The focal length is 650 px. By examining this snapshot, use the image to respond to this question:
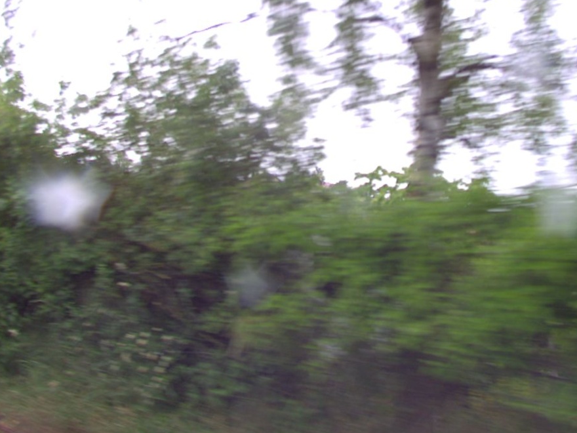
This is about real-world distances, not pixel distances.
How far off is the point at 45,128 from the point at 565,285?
16.8 feet

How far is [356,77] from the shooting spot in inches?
133

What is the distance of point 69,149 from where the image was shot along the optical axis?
6273mm

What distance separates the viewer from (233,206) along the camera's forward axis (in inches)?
189

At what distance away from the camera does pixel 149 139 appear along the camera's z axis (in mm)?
6121

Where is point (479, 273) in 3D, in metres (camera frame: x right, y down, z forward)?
(0.98, 0.29, 3.30)

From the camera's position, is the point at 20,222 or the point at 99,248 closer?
the point at 99,248

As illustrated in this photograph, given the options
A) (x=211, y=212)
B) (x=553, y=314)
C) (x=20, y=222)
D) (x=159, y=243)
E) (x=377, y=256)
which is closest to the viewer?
(x=553, y=314)

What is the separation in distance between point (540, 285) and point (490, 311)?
0.29 m

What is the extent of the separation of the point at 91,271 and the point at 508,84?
3.77m

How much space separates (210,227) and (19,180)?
2.62 metres

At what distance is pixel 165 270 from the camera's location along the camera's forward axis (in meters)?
5.28

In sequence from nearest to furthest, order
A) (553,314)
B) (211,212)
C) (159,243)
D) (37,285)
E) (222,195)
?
(553,314) → (222,195) → (211,212) → (159,243) → (37,285)

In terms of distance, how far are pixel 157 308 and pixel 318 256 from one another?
79.8 inches

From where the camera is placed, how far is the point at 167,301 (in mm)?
5306

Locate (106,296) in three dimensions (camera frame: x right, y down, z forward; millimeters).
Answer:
(-1727, 742, 6287)

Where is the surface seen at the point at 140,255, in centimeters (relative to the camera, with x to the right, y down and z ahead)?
(-121, 31, 544)

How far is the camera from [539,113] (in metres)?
5.62

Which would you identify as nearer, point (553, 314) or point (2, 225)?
point (553, 314)

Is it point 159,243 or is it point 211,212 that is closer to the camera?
point 211,212

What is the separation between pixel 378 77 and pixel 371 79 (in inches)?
9.9

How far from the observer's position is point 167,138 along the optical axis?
629 centimetres

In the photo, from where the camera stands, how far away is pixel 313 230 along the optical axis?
378 centimetres
